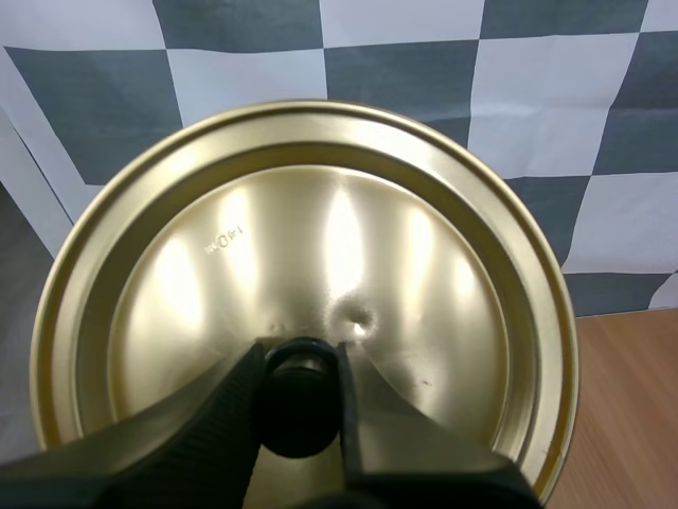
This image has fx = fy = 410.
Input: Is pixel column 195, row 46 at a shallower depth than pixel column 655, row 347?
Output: Yes
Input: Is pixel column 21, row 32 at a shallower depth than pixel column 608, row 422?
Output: Yes
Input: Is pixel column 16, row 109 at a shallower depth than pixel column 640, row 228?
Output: Yes
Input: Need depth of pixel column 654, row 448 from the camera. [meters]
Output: Roughly 0.480 m
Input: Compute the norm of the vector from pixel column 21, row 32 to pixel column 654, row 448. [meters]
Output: Roughly 0.793 m
